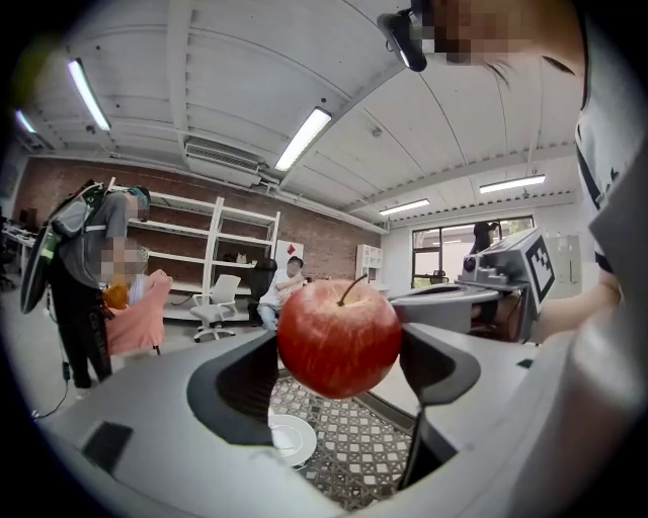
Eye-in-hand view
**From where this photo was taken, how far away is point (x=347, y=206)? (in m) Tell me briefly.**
I'd say 3.6m.

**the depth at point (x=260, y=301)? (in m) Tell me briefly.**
1.6m or so.

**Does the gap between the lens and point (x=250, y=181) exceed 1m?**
Yes

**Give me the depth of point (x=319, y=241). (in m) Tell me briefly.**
About 3.4m from the camera.

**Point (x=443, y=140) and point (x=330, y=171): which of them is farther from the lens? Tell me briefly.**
Point (x=330, y=171) is deeper.

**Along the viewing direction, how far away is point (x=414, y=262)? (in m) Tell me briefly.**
I'd say 4.1m.

